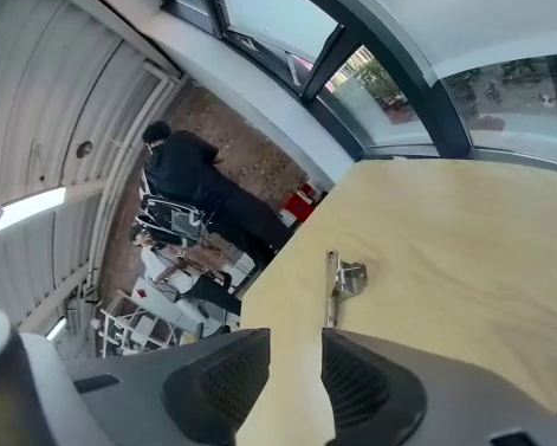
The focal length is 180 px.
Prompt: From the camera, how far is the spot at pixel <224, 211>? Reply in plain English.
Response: Looks like 1.20 m.

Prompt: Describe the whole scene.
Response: A gripper with dark fingers points across a pale yellow tabletop where a small metallic object lies. Behind it, people in dark and light clothing are in a room with a brick wall and bright overhead lights. Large dark-framed windows line one side, and the whole view is tilted.

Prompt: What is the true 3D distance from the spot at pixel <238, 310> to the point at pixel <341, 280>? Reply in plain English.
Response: Just about 1.82 m.

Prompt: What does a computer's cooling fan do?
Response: It moves air through the computer to carry heat away from its parts.

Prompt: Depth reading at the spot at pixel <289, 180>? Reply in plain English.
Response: It's about 2.62 m away.

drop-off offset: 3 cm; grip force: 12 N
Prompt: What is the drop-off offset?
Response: 3 cm

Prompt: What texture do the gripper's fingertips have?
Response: Ridged, with parallel grooves

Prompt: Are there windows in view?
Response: Yes, with dark frames

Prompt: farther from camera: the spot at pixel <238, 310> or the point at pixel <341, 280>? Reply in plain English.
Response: The farther one is the spot at pixel <238, 310>.

